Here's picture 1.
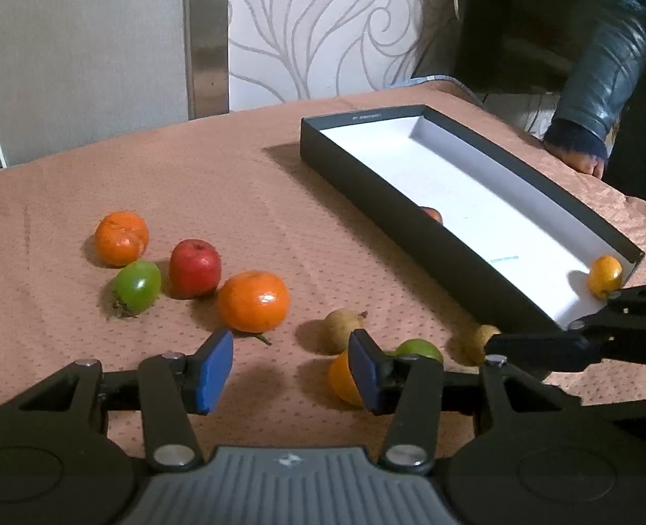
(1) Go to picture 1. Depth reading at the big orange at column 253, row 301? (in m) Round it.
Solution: 0.20
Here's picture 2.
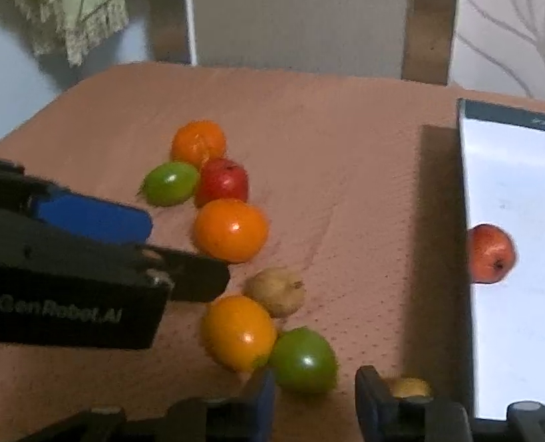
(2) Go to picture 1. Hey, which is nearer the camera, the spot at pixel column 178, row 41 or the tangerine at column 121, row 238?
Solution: tangerine at column 121, row 238
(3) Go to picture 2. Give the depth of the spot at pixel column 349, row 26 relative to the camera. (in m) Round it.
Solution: 0.56
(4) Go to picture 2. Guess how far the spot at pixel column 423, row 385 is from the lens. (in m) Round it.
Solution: 0.18
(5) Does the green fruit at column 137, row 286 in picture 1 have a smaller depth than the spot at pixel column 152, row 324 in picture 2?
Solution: no
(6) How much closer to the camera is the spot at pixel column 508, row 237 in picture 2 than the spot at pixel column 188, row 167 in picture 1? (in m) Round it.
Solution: 0.12
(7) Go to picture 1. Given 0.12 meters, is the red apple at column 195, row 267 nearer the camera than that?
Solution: no
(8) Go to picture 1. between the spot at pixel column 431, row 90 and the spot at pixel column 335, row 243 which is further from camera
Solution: spot at pixel column 431, row 90
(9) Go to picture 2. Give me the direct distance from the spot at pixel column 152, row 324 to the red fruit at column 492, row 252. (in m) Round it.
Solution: 0.18
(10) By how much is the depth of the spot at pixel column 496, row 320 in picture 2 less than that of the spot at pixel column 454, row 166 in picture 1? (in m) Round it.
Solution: 0.18
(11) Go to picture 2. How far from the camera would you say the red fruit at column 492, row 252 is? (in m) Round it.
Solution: 0.23
